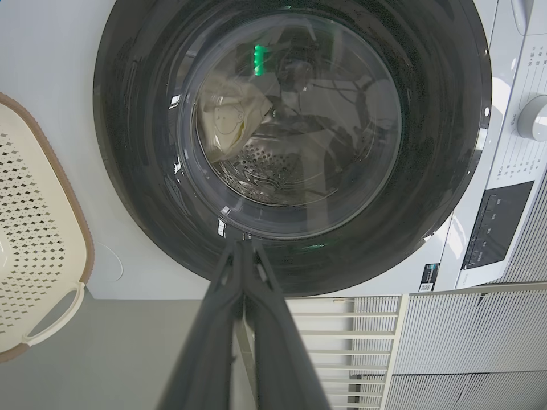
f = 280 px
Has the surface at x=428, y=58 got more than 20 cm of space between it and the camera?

Yes.

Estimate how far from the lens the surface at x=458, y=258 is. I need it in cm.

Approximately 42.4 cm.

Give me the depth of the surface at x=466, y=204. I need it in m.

Approximately 0.379 m.

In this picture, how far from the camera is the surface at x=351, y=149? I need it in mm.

Approximately 377 mm.

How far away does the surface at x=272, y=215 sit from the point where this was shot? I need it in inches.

Approximately 17.1 in.

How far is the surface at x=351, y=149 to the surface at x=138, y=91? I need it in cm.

Approximately 27.4 cm.

